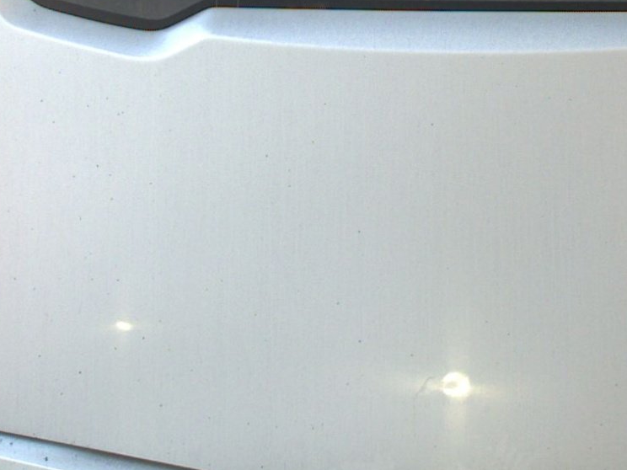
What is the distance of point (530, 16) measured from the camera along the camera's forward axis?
20.4ft

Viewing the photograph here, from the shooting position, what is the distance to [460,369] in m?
6.20

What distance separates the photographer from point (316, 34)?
6.20m

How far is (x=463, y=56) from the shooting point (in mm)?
6167

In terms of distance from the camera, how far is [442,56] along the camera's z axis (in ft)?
20.2

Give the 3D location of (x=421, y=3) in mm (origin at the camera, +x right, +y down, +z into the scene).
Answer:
(233, -493, 6188)

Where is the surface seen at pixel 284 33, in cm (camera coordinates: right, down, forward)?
(-7, -46, 660)

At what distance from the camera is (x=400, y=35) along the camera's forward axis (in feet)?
20.4

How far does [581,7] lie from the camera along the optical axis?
6.19 meters

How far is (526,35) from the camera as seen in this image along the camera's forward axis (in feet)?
20.3

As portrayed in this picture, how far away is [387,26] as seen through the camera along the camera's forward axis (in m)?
6.29
